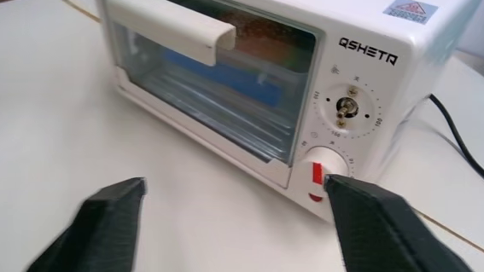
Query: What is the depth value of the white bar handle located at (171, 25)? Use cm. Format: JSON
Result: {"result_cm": 24.6}
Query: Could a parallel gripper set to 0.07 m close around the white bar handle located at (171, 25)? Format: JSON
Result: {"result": true}
